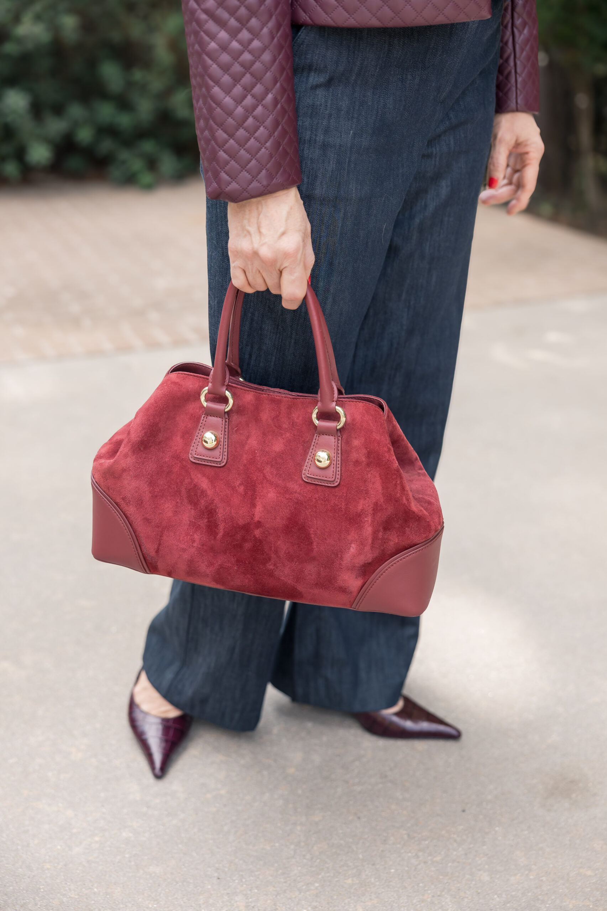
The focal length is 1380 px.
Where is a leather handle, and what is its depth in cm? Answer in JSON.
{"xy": [320, 347], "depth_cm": 130.2}
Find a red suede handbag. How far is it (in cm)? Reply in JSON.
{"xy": [270, 488], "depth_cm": 131.5}
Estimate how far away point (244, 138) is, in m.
1.259
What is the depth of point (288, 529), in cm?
131.7
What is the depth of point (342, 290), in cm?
137.8
